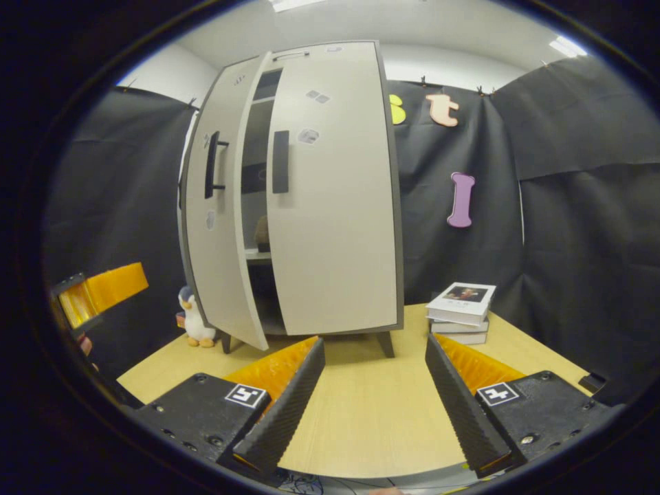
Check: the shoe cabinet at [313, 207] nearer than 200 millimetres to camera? no
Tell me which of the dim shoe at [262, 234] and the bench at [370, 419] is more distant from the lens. The dim shoe is the more distant one.
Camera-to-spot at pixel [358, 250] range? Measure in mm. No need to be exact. 428 millimetres, roughly.
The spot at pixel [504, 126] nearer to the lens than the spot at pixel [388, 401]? no
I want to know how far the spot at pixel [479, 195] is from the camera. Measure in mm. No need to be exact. 852 millimetres from the camera.
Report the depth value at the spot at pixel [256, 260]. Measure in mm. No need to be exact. Its depth is about 485 millimetres.
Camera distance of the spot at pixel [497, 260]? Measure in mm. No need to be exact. 862 millimetres.
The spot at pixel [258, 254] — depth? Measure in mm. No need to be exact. The depth is 484 millimetres.
